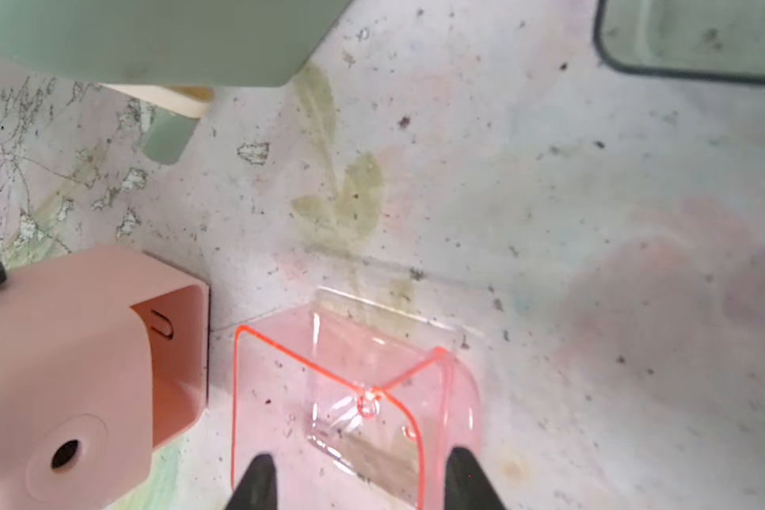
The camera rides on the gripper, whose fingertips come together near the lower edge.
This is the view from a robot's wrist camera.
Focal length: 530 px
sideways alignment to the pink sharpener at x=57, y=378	80mm left.
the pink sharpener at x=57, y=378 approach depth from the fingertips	41mm.
